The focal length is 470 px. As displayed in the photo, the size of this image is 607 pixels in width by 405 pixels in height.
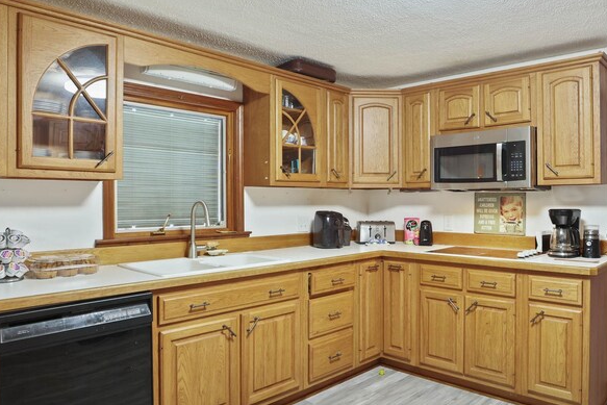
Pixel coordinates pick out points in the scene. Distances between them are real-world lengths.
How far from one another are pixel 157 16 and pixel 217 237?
1.40 metres

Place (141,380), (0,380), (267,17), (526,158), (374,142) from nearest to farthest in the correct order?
(0,380)
(141,380)
(267,17)
(526,158)
(374,142)

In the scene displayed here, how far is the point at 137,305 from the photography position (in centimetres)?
212

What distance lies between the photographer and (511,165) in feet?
10.2

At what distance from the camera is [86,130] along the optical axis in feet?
7.43

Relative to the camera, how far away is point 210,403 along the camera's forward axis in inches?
95.3

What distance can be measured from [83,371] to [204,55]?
1.77m

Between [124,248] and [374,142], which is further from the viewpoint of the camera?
[374,142]

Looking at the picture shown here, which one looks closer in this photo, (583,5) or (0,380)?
(0,380)

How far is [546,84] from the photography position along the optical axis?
3002 millimetres

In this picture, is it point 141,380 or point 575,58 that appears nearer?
point 141,380

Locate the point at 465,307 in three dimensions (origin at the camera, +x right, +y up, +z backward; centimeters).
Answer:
(105, -68, -304)

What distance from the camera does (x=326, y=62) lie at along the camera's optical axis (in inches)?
134

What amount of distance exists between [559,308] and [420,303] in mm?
874

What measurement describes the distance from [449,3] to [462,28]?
0.39 meters

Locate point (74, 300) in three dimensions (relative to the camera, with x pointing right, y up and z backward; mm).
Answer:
(-936, -400, -1926)

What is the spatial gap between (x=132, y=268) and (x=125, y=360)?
574 millimetres

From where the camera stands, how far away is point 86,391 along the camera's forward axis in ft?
6.41

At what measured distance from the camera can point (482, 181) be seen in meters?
3.24

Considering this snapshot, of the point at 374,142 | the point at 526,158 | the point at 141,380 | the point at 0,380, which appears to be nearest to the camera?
the point at 0,380

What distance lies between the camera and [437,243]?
380 cm

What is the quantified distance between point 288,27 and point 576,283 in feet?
7.11

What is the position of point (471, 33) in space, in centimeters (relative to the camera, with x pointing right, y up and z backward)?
(101, 101, -281)
